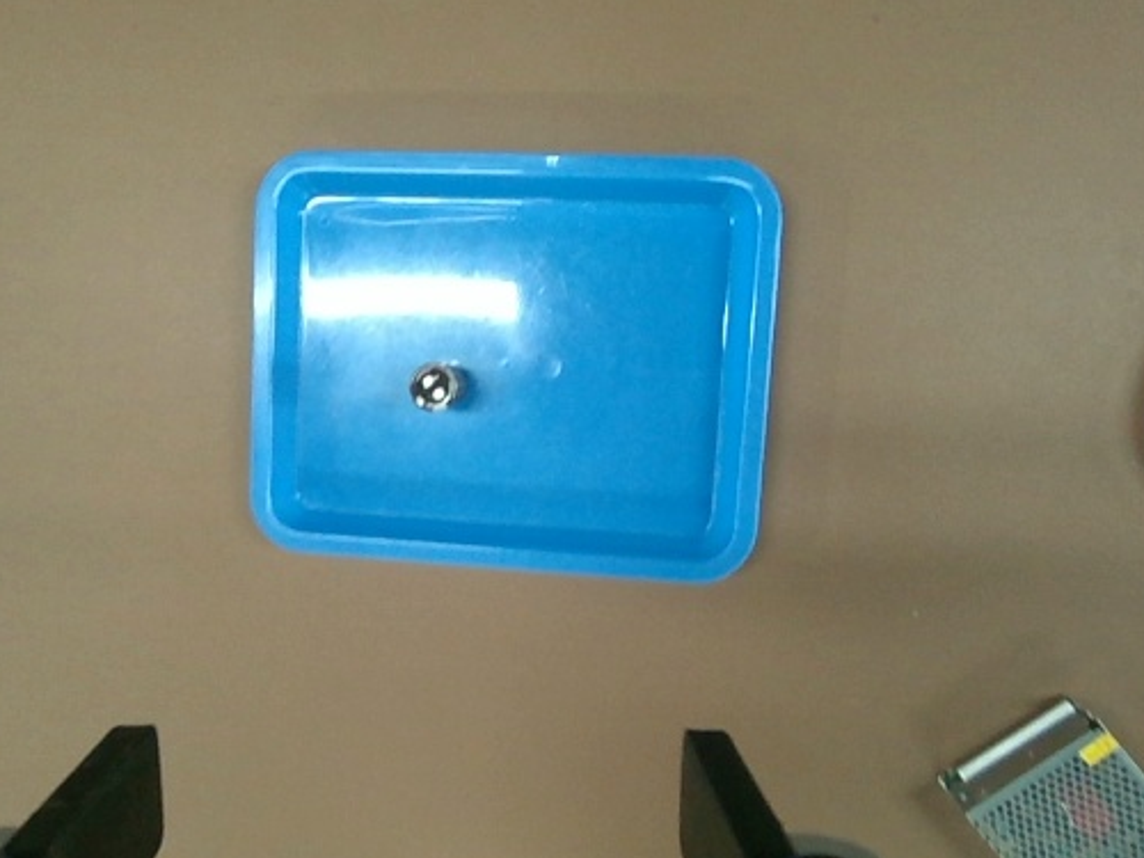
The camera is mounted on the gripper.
Query: check: width of the blue tray < 10 cm? True or false?
Result: false
Query: Find the distance between the blue tray and the camera. Answer in centimeters.
Result: Roughly 59.2 cm from the viewpoint.
